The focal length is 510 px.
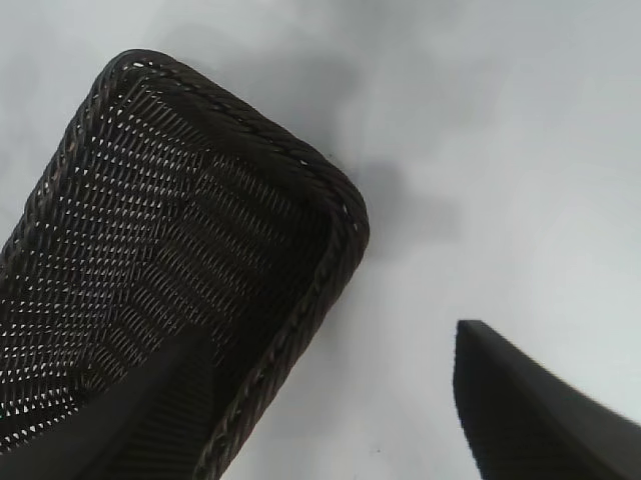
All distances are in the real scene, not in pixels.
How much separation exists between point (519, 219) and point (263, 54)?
0.737ft

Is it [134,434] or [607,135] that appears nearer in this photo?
[134,434]

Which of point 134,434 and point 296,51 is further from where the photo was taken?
point 296,51

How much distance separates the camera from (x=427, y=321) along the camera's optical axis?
325mm

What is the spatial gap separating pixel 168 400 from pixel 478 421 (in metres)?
0.063

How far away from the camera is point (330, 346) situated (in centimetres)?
34.4

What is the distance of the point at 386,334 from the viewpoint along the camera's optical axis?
332 mm

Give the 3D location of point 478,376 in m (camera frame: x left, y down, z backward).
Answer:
(-0.031, 0.030, -0.105)

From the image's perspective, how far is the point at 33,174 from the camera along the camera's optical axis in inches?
18.16

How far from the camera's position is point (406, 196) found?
34.1cm

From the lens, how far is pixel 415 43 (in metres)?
0.356

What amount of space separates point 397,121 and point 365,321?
13.7cm

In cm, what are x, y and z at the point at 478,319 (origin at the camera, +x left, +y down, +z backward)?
(-9.4, 5.5, -31.4)

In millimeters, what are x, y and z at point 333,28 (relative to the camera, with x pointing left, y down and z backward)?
(-7, -148, -381)

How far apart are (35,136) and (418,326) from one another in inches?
14.87

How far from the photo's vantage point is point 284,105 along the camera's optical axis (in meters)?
0.382

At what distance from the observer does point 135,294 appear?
0.386 m

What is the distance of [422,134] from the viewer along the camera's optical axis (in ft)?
1.126

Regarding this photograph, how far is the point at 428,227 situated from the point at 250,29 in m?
0.212
